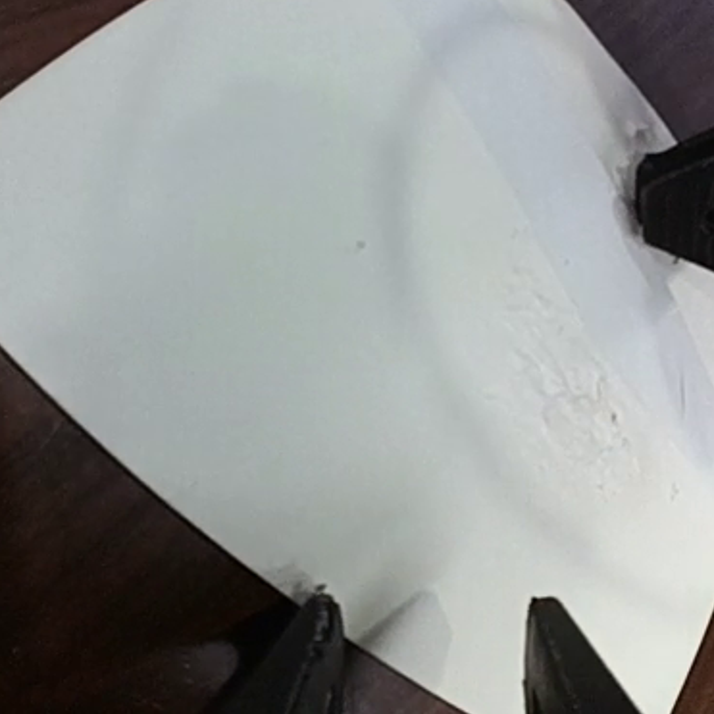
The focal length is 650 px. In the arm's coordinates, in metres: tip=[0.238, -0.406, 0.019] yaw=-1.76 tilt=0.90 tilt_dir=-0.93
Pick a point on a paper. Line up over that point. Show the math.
Paper: at (297, 231)
Spot straight below the gripper: (387, 609)
Gap right in the image ≈ -0.020 m
Gap up in the image ≈ 0.062 m
Image right, in the arm's axes = (cos(yaw), sin(yaw)) = (cos(-1.76), sin(-1.76)) = (-0.188, -0.982)
Image up, in the arm's axes = (-sin(yaw), cos(yaw)) = (0.982, -0.188)
Move = gap right · image right + gap up · image up = -0.020 · (-0.188, -0.982) + 0.062 · (0.982, -0.188) = (0.065, 0.008) m
Goal = tip + move = (0.238, -0.406) + (0.065, 0.008) = (0.303, -0.398) m
Length of the move = √(0.065² + 0.008²) = 0.065 m
Lined up before the move (within 0.02 m)? 0.065 ≥ 0.02, so no
